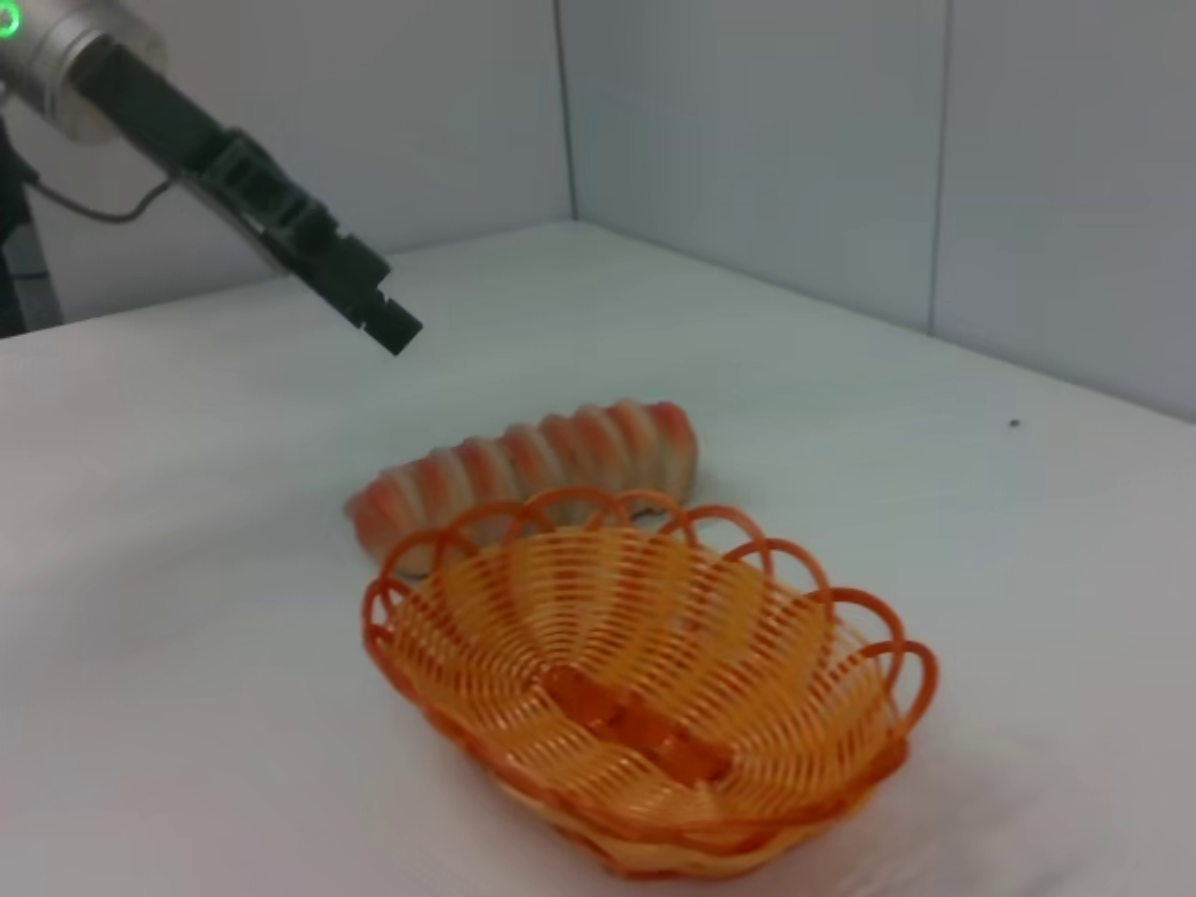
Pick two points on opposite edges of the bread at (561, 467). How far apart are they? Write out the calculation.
Real span ≈ 14.4 cm
Endpoints: (344, 510), (696, 442)
Span in pixels = √((696 − 344)² + (510 − 442)²) = 359 px
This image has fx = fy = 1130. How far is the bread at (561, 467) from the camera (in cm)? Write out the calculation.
Distance from the camera = focal length × real span ÷ span in pixels = 1130 × 14.4 ÷ 359 = 45.3 cm
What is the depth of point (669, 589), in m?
0.381
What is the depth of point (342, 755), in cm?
34.8
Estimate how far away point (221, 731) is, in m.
0.364
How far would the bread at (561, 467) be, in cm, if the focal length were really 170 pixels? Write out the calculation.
Distance from the camera = focal length × real span ÷ span in pixels = 170 × 14.4 ÷ 359 = 6.8 cm
